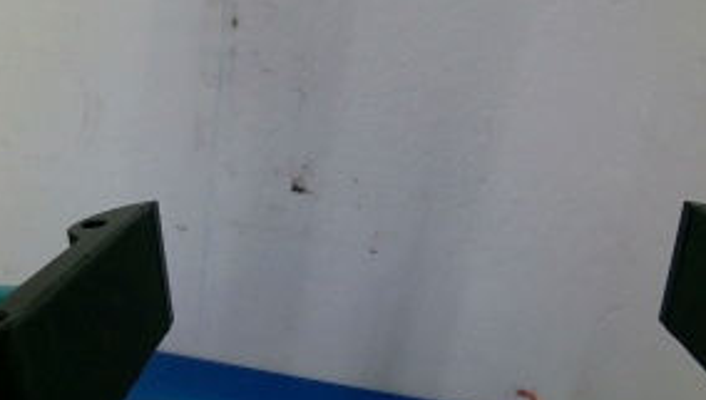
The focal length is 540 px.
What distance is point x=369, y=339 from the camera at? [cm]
23.8 cm

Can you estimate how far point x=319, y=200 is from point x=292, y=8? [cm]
8.2 cm

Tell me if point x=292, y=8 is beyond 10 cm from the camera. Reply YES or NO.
YES

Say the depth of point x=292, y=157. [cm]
23.6 cm

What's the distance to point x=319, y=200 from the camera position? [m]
0.236 m

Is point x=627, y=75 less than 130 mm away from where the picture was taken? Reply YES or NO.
NO

